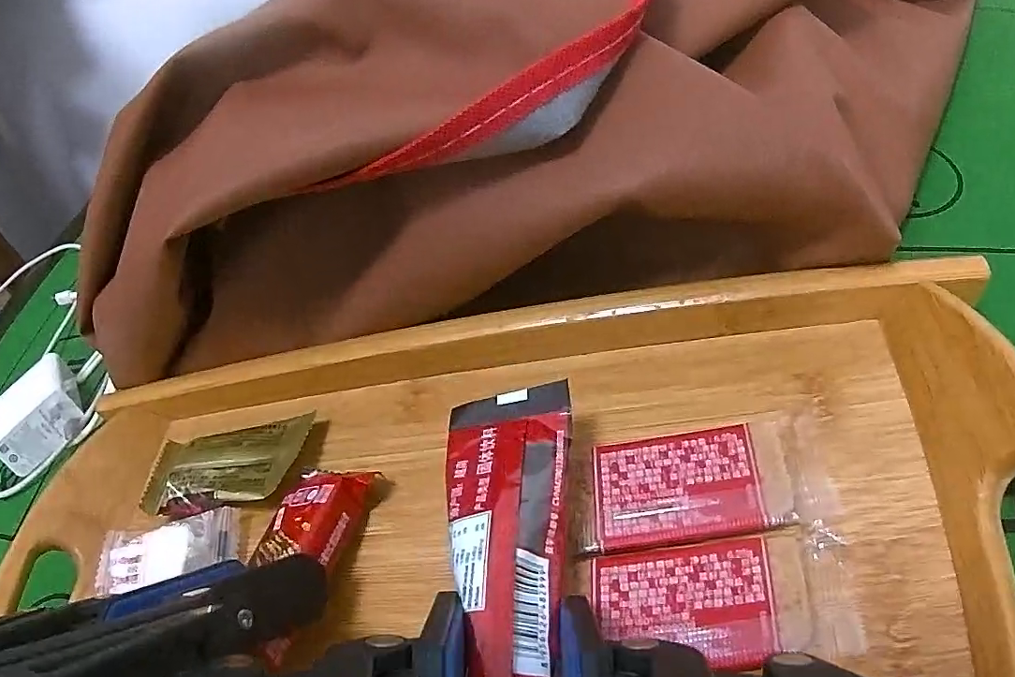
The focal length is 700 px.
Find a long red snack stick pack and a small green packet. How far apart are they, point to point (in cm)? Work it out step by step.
Long red snack stick pack: at (508, 442), depth ≈ 17.9 cm
Small green packet: at (228, 467), depth ≈ 24.2 cm
Difference in the image plane ≈ 10.4 cm
Depth difference = 24.2 − 17.9 = 6.3 cm
Total distance = √(difference in the image plane² + depth difference²) = √(10.4² + 6.3²) = 12.2 cm
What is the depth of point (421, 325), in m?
0.249
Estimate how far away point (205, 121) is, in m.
0.245
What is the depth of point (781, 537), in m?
0.172
